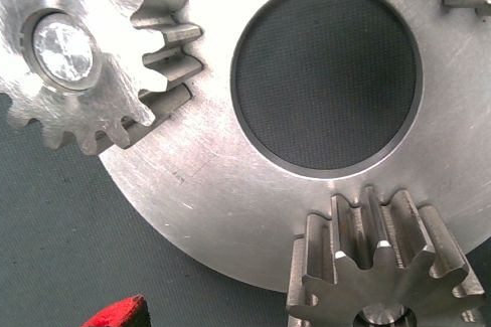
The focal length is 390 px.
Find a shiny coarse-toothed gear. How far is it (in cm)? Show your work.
Location: (385, 292)
Edges: (289, 290), (480, 285)
Size in pixels = √((480 - 289)² + (290 - 285)²) = 191 px
True size ≈ 4.7 cm
Distance from the camera = focal length × true size / size in pixels = 390 × 4.7 / 191 = 9.6 cm
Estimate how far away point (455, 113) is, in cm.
10.4
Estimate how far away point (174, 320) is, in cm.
14.7
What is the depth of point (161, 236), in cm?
12.9
